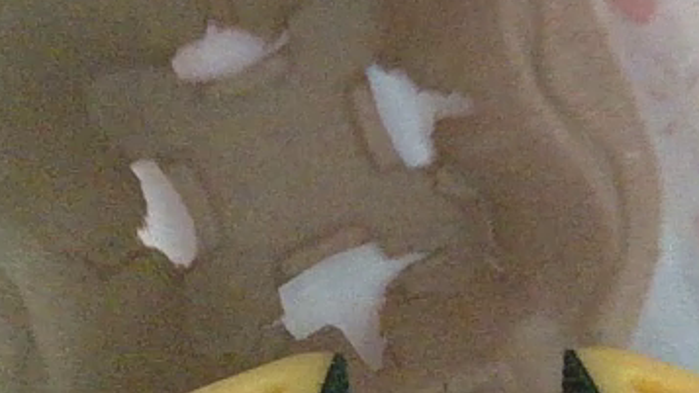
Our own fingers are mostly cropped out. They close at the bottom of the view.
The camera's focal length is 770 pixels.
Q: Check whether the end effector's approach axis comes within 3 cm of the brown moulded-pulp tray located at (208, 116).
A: no
